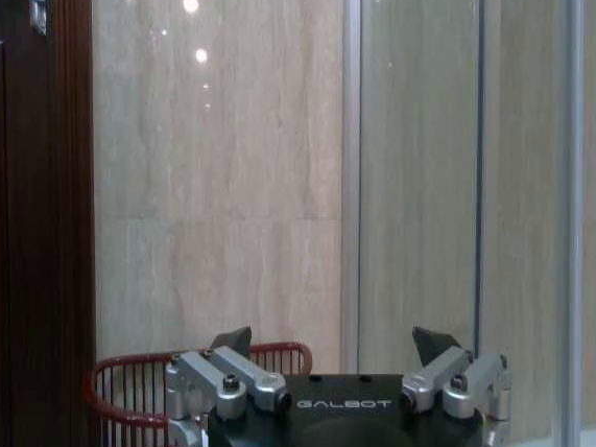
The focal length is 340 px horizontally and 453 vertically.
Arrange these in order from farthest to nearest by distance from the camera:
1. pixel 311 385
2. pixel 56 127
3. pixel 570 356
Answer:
pixel 56 127 → pixel 570 356 → pixel 311 385

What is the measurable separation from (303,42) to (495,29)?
0.435 metres

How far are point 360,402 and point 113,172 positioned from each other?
0.665 meters

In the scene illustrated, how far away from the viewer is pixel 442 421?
0.409ft

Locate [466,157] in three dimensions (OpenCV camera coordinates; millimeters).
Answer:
(220, -65, 430)

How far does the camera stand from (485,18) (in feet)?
1.306

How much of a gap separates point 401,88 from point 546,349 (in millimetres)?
382

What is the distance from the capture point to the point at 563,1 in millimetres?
333

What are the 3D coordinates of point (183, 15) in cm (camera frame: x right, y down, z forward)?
(-22.9, -31.3, 68.7)

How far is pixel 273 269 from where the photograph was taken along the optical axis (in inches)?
28.80

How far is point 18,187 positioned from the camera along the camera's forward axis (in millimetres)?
718

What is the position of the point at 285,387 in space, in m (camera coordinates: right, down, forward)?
(-0.005, 0.049, 0.134)

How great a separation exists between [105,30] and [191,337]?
474 mm

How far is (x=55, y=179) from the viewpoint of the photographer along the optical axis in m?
0.631

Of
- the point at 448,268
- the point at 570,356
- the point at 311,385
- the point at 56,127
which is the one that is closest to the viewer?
the point at 311,385

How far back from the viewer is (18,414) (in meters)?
0.728

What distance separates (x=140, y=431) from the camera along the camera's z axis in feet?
1.602

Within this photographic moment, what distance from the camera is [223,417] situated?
12.5 centimetres

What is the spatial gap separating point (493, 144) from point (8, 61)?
89.4cm

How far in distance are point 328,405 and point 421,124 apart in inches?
18.59

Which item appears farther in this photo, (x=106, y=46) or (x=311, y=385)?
(x=106, y=46)

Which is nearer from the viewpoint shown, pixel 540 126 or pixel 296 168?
pixel 540 126
